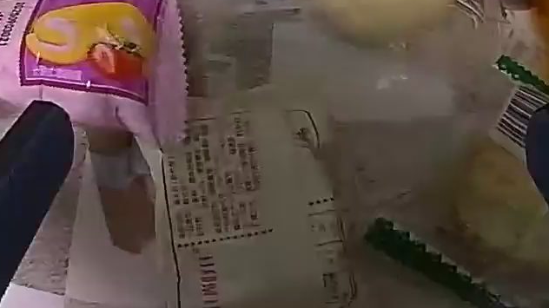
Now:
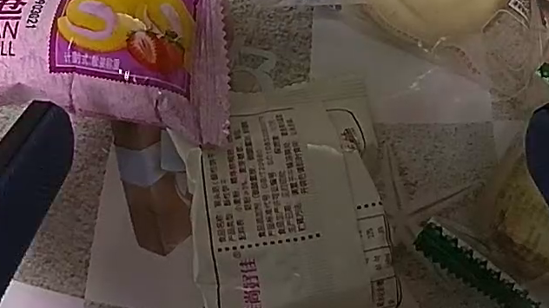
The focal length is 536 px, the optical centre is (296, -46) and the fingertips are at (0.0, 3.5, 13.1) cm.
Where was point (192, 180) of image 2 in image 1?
[155, 181]
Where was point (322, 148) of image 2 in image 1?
[276, 148]
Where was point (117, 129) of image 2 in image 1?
[92, 136]
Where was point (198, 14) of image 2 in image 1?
[159, 25]
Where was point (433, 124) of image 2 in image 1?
[389, 121]
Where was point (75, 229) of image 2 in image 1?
[56, 230]
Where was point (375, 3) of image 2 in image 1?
[327, 5]
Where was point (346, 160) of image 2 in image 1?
[298, 159]
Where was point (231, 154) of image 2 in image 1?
[189, 155]
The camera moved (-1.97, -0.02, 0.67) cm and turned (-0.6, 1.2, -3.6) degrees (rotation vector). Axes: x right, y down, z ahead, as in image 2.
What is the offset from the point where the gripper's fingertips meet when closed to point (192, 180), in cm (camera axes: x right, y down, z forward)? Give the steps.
Match in image 1: (155, 181)
Lens distortion: too large to triangulate
Depth ≈ 13.4 cm
Right of the camera ≈ -2.8 cm
Down from the camera ≈ 6.1 cm
Offset = (right, down, depth) − fingertips = (-2.8, 6.1, 13.4) − (0.0, 3.5, 13.1) = (-2.8, 2.6, 0.3) cm
If I closed now, would that point be between the fingertips? no
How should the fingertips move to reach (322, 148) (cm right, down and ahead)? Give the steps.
Match in image 1: (276, 148)
Lens distortion: small
With the camera's turn undone = (276, 148) rotated by (0.6, -1.2, 3.6) degrees = (253, 140)
Parallax in x = 253 − 322 = -69 px
Pixels from centre = 253 − 296 = -43 px
Depth = (focal length × move right − pixels from centre × move ahead) ÷ parallax = (536 × (-1.97) − (-43) × 0.67) ÷ (-69) = (-1055.92 − (-28.81)) ÷ (-69) = -1027.11 ÷ (-69) = 14.9 cm
Right of the camera ≈ 0.7 cm
Down from the camera ≈ 5.7 cm
Offset = (right, down, depth) − fingertips = (0.7, 5.7, 14.9) − (0.0, 3.5, 13.1) = (0.7, 2.2, 1.8) cm
If I closed now, would that point be between the fingertips? no
